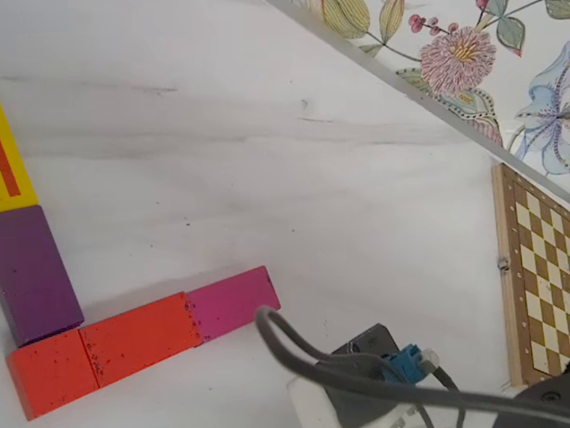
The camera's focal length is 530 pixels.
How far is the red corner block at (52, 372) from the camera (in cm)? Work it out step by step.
Real size ≈ 3.0 cm
Edge pixels: (41, 341), (65, 405)
Size in the image = √((65 − 41)² + (405 − 341)²) = 68 px
Distance = focal length × real size / size in the image = 530 × 3.0 / 68 = 23.4 cm
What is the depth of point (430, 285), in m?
0.475
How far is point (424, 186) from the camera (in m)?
0.517
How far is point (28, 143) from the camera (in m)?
0.286
